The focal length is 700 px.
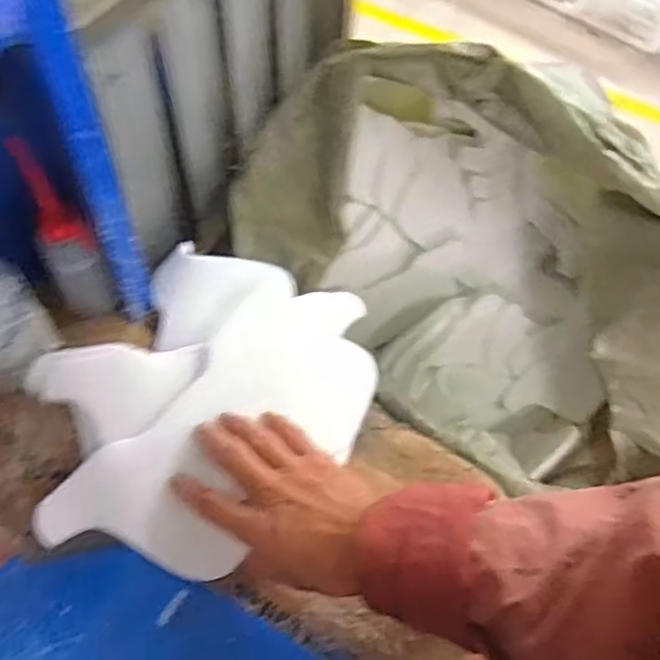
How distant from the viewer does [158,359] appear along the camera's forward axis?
1.789 feet

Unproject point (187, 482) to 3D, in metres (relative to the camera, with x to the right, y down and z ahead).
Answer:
(-0.103, 0.110, 0.503)

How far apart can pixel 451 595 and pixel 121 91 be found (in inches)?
22.40

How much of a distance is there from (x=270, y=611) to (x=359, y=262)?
0.605 meters

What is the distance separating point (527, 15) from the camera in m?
2.018

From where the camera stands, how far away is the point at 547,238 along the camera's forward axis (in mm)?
1013

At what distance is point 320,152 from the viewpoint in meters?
0.854

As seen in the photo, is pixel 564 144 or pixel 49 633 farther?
pixel 564 144

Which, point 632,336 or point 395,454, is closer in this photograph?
point 395,454

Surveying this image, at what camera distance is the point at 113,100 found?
70.7 centimetres

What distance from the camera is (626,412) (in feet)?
2.673

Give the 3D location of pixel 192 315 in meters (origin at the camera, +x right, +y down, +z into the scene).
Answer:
(-0.123, -0.013, 0.624)

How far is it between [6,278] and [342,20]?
656 millimetres

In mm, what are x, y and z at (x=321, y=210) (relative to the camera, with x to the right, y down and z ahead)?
(-11, -147, 857)

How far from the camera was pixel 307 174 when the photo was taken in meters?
0.851

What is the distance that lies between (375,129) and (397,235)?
153 mm

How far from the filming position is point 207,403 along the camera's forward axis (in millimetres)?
545

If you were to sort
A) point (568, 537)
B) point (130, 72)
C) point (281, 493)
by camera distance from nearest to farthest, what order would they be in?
point (568, 537) < point (281, 493) < point (130, 72)

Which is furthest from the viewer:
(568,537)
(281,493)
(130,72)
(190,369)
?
(130,72)

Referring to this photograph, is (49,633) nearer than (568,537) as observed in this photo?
No

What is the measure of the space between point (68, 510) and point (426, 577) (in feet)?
0.844

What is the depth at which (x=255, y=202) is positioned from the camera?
2.714 feet

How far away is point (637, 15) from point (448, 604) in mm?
1885
